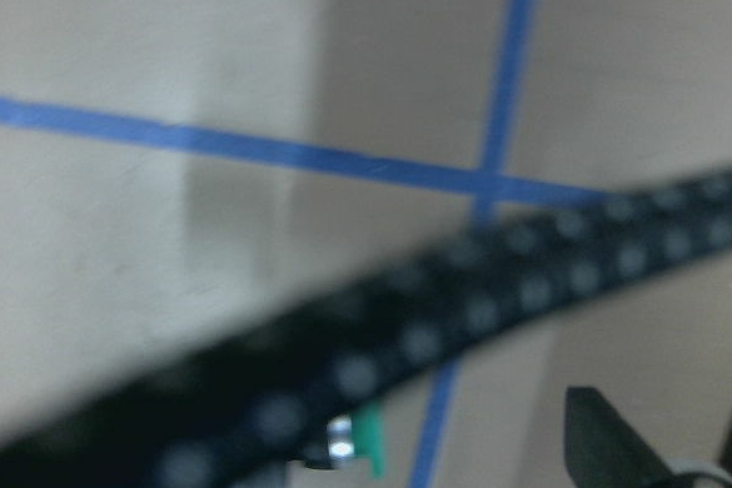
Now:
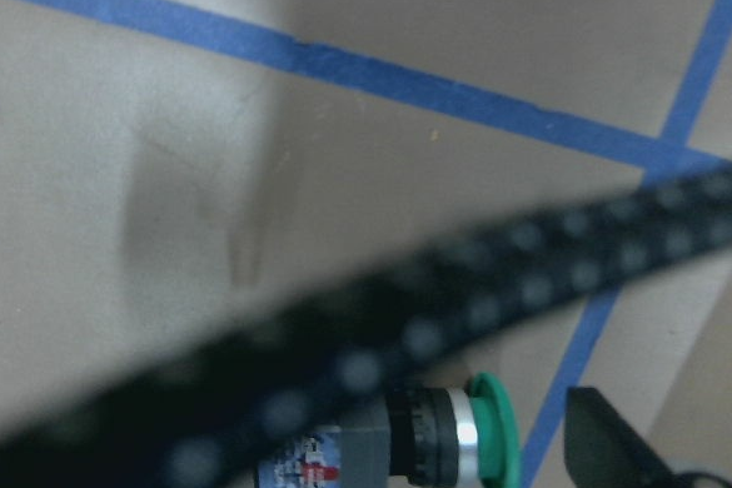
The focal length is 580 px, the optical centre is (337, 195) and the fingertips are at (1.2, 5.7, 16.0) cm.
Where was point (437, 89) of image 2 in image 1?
[276, 150]
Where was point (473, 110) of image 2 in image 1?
[309, 163]
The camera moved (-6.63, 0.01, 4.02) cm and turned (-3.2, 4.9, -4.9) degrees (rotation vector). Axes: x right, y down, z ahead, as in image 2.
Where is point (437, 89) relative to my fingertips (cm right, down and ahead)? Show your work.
Match in image 1: (276, 150)
Lens distortion: small
Without the rotation = (276, 150) rotated by (3.2, -4.9, 4.9) degrees = (230, 109)
Parallax in x = 230 - 437 = -207 px
Pixels from centre = 230 - 337 = -107 px
Depth = (focal length * move right - pixels from centre * move ahead) / parallax = (580 * (-6.63) - (-107) * 4.02) / (-207) = (-3845.4 - (-430.14)) / (-207) = -3415.26 / (-207) = 16.5 cm
Right of the camera = (x - centre x) * depth / focal length = (437 - 337) * 16.5 / 580 = 2.8 cm
Down from the camera = (y - centre y) * depth / focal length = (89 - 195) * 16.5 / 580 = -3.0 cm
Offset = (right, down, depth) - fingertips = (2.8, -3.0, 16.5) - (1.2, 5.7, 16.0) = (1.6, -8.7, 0.5) cm
Between the fingers? no
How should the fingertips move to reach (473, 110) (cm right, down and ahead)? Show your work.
Match in image 1: (309, 163)
Lens distortion: small
Without the rotation = (309, 163) rotated by (3.2, -4.9, 4.9) degrees = (263, 126)
Parallax in x = 263 - 473 = -210 px
Pixels from centre = 263 - 337 = -74 px
Depth = (focal length * move right - pixels from centre * move ahead) / parallax = (580 * (-6.63) - (-74) * 4.02) / (-210) = (-3845.4 - (-297.48)) / (-210) = -3547.92 / (-210) = 16.9 cm
Right of the camera = (x - centre x) * depth / focal length = (473 - 337) * 16.9 / 580 = 4.0 cm
Down from the camera = (y - centre y) * depth / focal length = (110 - 195) * 16.9 / 580 = -2.5 cm
Offset = (right, down, depth) - fingertips = (4.0, -2.5, 16.9) - (1.2, 5.7, 16.0) = (2.8, -8.2, 0.9) cm
Between the fingers? no
